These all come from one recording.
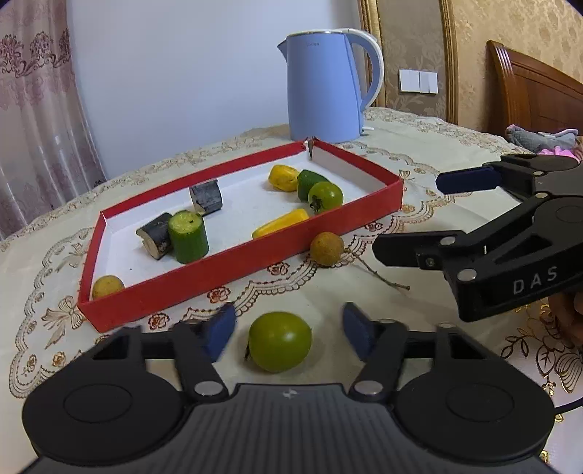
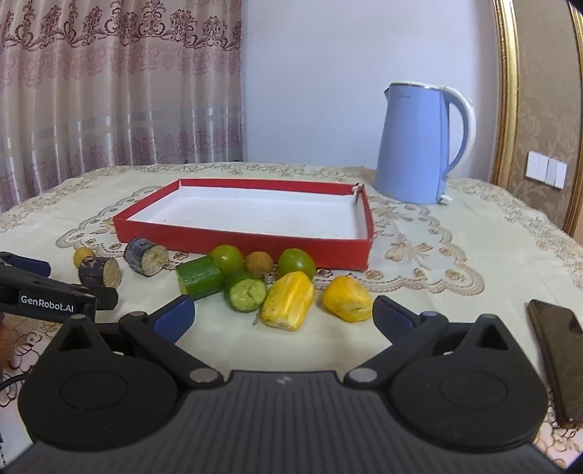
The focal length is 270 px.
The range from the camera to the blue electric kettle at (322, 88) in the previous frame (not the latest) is 0.45 m.
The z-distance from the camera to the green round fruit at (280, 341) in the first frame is 0.13 m.
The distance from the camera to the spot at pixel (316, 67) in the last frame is 1.13 m.
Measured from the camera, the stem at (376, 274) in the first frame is 0.20 m away.
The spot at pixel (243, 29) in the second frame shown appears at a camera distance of 1.19 m.
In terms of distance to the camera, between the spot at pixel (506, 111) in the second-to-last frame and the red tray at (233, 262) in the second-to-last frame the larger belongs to the spot at pixel (506, 111) in the second-to-last frame.
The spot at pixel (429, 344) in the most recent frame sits 0.07 m from the camera.
